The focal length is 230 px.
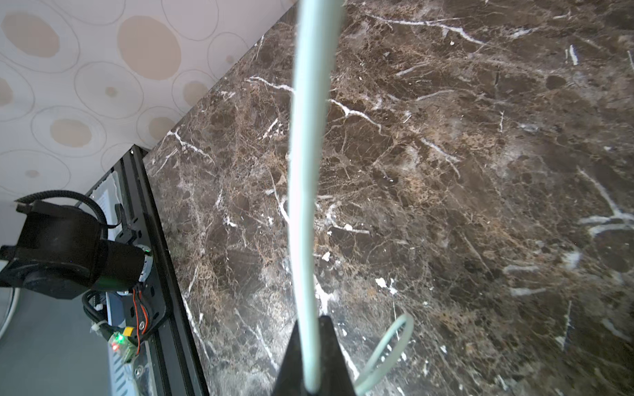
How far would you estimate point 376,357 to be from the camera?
206 mm

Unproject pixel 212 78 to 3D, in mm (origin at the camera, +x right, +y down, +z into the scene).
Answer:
(-249, -268, 548)

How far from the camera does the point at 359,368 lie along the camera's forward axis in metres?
0.211

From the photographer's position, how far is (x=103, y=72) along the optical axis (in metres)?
0.432

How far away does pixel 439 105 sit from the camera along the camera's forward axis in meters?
0.277

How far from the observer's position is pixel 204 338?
281mm

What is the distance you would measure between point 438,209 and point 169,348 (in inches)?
14.08

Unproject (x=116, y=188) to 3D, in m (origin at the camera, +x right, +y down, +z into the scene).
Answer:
(-0.422, -0.019, 0.481)

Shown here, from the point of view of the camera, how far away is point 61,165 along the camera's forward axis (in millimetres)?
477

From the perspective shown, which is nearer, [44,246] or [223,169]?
[44,246]

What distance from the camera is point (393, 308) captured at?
218 millimetres

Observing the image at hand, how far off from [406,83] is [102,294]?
1.807 feet

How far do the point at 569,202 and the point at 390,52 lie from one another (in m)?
0.266

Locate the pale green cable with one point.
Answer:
[307, 172]

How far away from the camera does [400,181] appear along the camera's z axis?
10.25 inches

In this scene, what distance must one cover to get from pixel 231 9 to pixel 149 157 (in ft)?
1.132

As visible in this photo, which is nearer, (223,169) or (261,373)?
(261,373)

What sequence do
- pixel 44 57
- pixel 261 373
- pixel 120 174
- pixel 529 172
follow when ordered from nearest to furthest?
pixel 529 172 → pixel 261 373 → pixel 44 57 → pixel 120 174
